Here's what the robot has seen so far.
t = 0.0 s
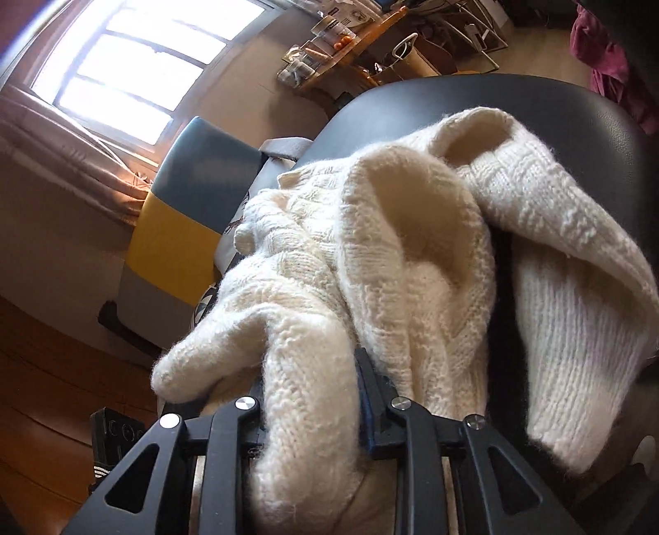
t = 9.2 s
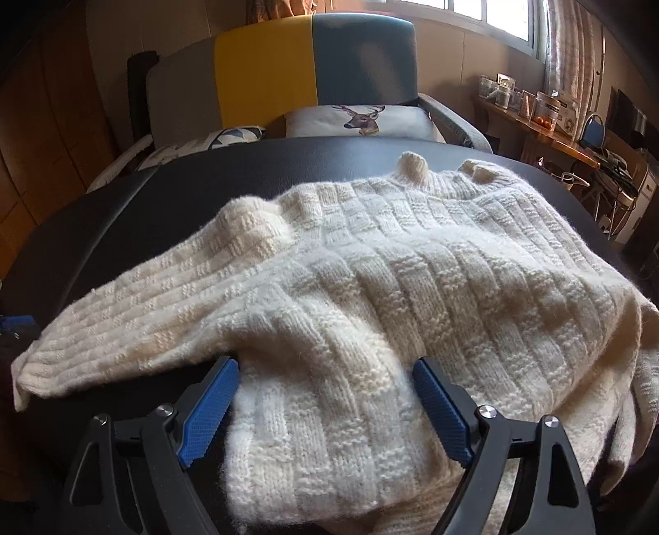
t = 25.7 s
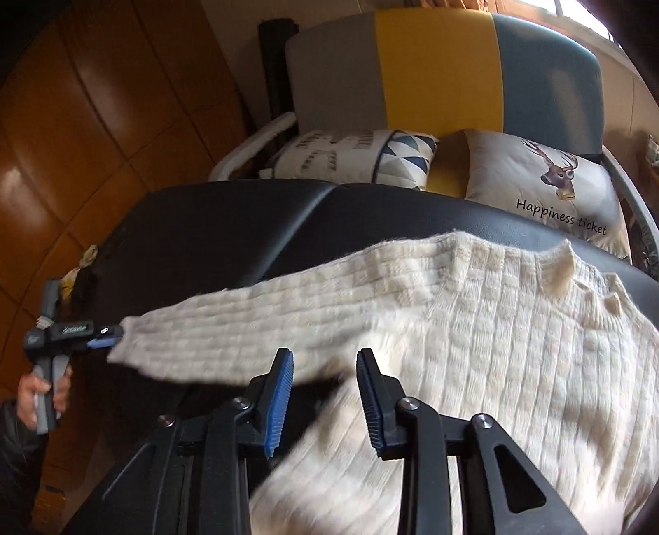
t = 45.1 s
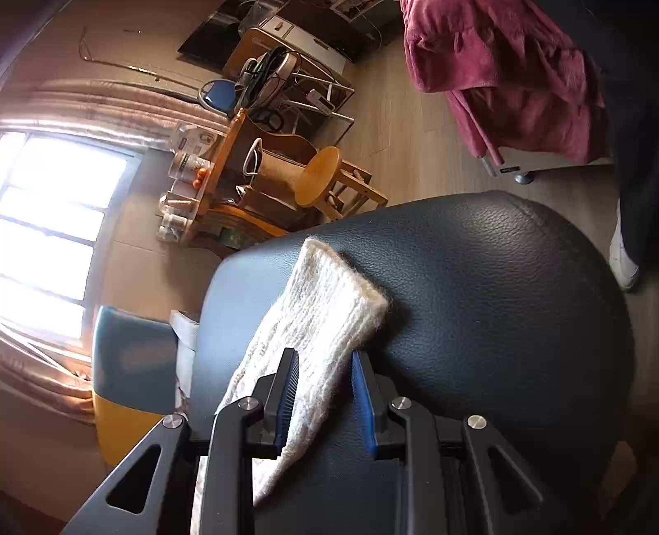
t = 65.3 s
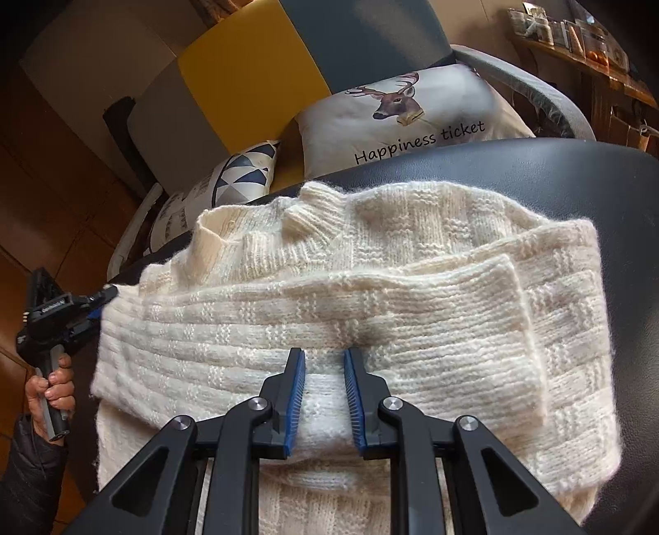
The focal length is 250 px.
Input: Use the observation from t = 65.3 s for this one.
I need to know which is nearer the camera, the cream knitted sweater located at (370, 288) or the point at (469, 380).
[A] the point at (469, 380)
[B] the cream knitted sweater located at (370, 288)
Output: A
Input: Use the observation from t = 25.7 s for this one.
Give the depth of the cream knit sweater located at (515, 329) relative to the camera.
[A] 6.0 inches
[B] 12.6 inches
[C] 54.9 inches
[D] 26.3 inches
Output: A
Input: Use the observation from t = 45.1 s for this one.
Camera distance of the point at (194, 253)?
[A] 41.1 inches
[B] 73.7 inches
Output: A
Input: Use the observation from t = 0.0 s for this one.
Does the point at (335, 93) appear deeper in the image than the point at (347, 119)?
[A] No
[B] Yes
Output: B
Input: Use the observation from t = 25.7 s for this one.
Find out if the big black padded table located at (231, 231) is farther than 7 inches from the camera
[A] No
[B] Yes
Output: B
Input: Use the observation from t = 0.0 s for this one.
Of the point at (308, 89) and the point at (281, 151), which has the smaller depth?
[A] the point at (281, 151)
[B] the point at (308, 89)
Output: A
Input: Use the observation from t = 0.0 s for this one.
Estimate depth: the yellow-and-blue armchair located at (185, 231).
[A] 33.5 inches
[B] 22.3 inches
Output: A
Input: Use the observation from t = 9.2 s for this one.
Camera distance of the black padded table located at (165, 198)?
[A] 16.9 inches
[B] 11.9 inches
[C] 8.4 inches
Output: B
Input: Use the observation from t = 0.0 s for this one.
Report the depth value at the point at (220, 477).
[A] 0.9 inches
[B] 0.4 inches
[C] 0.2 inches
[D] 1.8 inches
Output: D
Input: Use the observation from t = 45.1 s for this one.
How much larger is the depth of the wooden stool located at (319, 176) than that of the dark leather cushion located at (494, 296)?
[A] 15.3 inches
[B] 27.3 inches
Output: B
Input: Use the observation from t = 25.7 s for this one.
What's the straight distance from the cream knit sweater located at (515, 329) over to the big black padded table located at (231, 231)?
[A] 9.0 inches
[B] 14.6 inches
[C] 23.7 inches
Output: B
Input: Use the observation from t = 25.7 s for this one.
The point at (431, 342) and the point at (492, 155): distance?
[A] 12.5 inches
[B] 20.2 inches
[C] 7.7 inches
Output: B
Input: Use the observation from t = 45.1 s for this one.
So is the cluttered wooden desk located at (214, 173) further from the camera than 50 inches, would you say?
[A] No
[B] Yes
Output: A
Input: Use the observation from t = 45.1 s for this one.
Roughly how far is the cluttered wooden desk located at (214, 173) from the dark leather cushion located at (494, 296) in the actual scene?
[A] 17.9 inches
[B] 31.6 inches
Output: B
